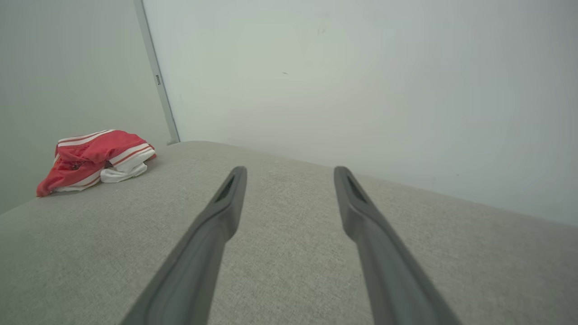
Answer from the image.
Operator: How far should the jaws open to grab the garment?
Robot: 3.6 inches
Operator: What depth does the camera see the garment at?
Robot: 14.8 inches
